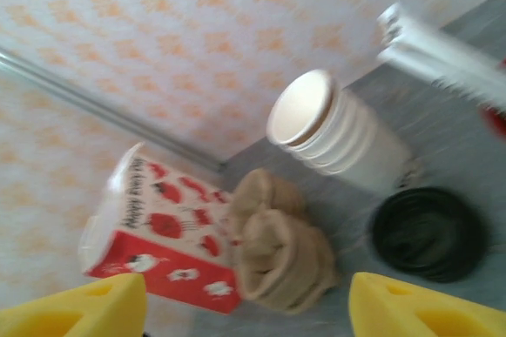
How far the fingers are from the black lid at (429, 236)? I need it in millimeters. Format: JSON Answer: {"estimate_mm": 291}
